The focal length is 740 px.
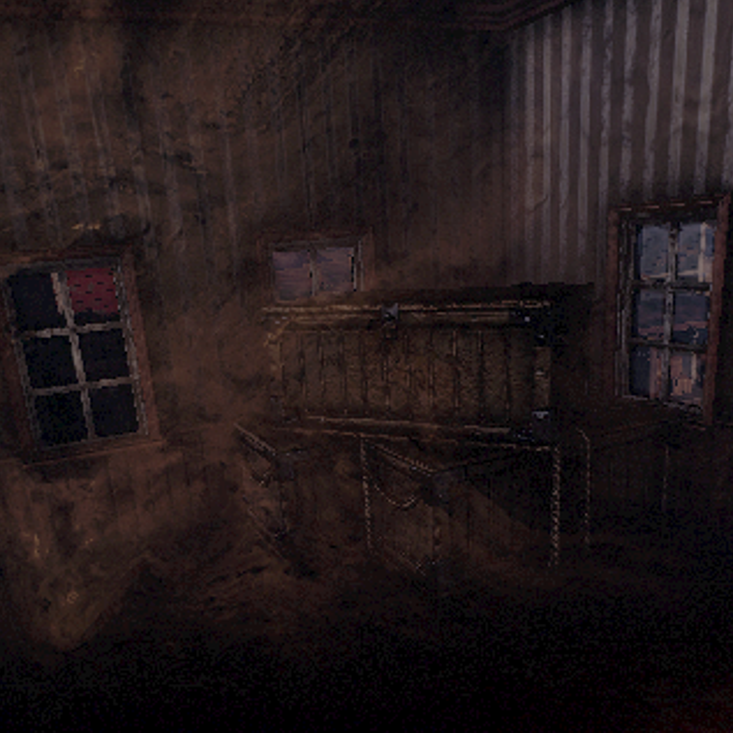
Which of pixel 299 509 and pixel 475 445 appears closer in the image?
pixel 475 445

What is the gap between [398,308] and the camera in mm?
4740

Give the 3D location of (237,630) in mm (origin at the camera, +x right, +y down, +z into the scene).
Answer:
(-789, 1614, 4283)

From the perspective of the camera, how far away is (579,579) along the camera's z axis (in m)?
4.70

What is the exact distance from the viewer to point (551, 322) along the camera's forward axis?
170 inches

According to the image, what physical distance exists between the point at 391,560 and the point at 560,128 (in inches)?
148

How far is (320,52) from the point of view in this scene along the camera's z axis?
20.4 ft

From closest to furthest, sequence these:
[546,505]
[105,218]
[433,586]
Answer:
[433,586] < [546,505] < [105,218]

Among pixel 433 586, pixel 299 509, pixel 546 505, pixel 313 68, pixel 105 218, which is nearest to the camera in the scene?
pixel 433 586

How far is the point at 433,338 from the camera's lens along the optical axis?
15.4ft

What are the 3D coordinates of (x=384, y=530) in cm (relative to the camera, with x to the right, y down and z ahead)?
(13, 119, 516)

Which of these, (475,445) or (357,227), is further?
(357,227)

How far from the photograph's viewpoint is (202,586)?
4.92 metres

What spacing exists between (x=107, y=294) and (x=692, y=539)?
1897cm

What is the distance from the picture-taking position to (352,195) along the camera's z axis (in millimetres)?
6460

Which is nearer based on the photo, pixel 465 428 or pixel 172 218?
pixel 465 428

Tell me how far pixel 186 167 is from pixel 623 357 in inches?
144

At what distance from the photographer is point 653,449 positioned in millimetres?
5209

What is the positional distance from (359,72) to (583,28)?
172cm

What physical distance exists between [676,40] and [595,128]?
2.76 feet

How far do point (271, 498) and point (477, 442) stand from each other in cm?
166

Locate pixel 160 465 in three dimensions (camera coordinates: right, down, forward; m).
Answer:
(-1.68, 0.84, 5.93)

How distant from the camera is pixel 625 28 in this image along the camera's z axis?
570cm
